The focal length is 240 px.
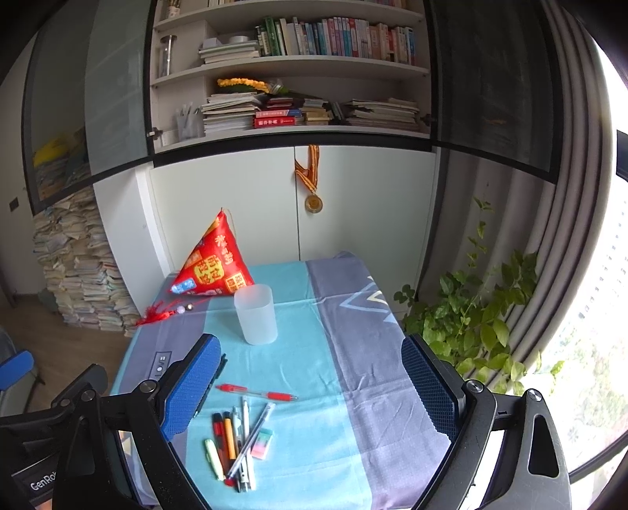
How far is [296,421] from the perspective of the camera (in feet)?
1.010

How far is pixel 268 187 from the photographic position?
768mm

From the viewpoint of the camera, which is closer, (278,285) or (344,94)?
(278,285)

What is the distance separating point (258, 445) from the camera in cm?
26.5

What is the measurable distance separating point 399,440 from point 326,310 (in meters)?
0.309

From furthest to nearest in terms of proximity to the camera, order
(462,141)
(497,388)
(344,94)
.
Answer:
(344,94) → (462,141) → (497,388)

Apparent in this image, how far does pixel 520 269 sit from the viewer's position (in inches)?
19.06

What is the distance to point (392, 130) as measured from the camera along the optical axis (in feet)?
2.348

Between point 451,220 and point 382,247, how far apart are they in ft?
1.022

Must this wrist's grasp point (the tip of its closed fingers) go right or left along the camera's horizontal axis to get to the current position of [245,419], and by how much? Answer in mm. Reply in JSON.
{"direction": "left", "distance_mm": 101}

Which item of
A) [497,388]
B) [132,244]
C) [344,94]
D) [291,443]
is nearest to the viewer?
[291,443]

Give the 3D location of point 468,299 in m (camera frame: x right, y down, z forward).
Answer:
(0.439, 0.087, 0.575)

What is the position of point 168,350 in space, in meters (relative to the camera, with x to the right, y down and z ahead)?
(-0.291, 0.168, 0.409)

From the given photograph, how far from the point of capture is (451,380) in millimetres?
70

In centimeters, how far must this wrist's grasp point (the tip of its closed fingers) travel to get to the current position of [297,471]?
26.1

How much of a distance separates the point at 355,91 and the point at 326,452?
3.989 feet

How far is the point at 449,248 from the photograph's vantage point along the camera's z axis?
2.851 ft

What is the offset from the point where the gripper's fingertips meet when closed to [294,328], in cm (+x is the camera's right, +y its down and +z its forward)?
(-3.6, 8.5, 34.6)

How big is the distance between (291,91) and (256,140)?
1.001 feet

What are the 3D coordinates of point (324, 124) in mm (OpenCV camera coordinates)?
(42, -500, 737)

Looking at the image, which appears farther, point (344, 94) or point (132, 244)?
point (344, 94)

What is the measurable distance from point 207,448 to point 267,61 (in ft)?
3.238

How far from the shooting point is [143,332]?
44.3 centimetres

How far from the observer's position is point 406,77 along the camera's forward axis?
70.8 centimetres

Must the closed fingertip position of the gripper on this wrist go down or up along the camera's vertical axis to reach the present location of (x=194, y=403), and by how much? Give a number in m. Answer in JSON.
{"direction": "down", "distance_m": 0.019}

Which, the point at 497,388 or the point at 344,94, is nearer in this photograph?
the point at 497,388

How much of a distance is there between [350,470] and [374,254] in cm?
81.4
